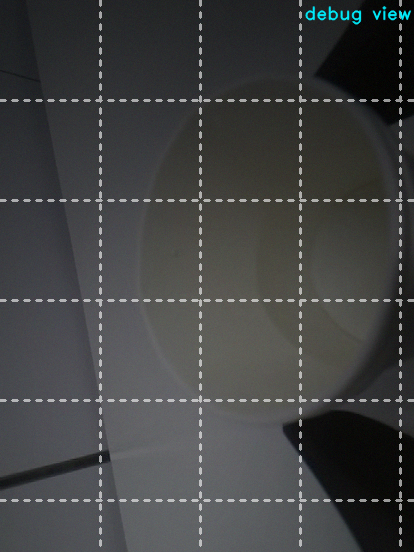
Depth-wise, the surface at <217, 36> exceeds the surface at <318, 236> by 5.1 cm.
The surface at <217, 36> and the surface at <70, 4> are 23.2 cm apart.
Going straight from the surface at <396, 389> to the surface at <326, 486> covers 6.6 cm.
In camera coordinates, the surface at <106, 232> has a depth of 31.6 cm.
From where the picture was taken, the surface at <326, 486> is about 9.2 cm away.
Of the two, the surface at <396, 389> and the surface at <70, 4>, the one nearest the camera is the surface at <396, 389>.
